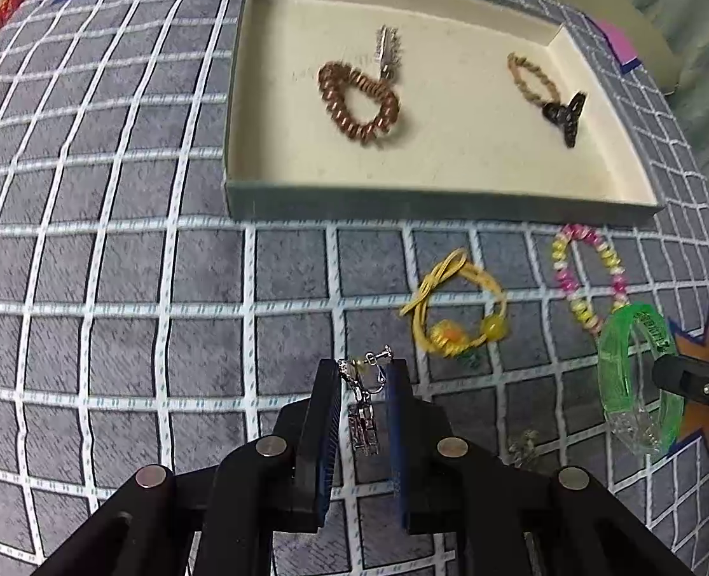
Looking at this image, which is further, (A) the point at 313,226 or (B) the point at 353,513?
(A) the point at 313,226

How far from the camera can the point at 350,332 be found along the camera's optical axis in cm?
17.5

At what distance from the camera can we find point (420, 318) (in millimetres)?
181

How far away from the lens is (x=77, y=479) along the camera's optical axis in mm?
127

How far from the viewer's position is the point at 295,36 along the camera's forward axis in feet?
0.744

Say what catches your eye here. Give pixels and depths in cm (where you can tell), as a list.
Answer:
- silver earring (364,417): 12.9 cm
- beige tie (530,77)
- yellow bracelet (454,307)
- brown coil hair tie (359,102)
- cream tray (422,202): 18.1 cm
- silver clip (388,48): 23.1 cm

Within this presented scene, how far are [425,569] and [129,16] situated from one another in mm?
404

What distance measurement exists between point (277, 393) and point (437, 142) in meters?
0.166

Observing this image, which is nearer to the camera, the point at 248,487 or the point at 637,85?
the point at 248,487

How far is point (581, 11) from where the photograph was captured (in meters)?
0.374

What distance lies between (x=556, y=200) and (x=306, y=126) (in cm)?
14.4

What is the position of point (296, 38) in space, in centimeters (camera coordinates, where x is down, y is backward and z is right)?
(-16.9, -22.7, -4.1)

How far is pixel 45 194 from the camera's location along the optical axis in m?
0.162

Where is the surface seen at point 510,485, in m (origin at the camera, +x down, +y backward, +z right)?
(0.038, -0.063, 0.029)

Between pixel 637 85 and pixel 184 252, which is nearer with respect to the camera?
pixel 184 252

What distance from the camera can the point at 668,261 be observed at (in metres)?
0.247

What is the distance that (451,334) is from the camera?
18.0 centimetres

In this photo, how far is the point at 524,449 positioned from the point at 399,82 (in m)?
0.231
